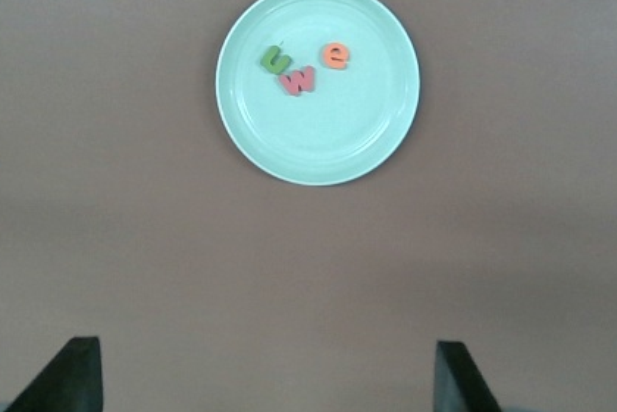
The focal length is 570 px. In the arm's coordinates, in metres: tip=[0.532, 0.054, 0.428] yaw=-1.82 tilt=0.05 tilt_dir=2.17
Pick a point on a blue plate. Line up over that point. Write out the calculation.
Blue plate: at (325, 136)
Spot straight below the gripper: (311, 139)
Error right in the picture ≈ 0.015 m
Error up in the picture ≈ 0.004 m
Picture right, in the arm's axes = (cos(yaw), sin(yaw)) = (cos(-1.82), sin(-1.82)) = (-0.247, -0.969)
Picture up, in the arm's axes = (-sin(yaw), cos(yaw)) = (0.969, -0.247)
Move = error right * picture right + error up * picture up = 0.015 * (-0.247, -0.969) + 0.004 * (0.969, -0.247) = (0.000, -0.016) m
New position = tip + move = (0.532, 0.054) + (0.000, -0.016) = (0.532, 0.038) m
Length of the move = sqrt(0.000^2 + (-0.016)^2) = 0.016 m
Lined up before moving (within 0.02 m)? 0.016 < 0.02, so yes
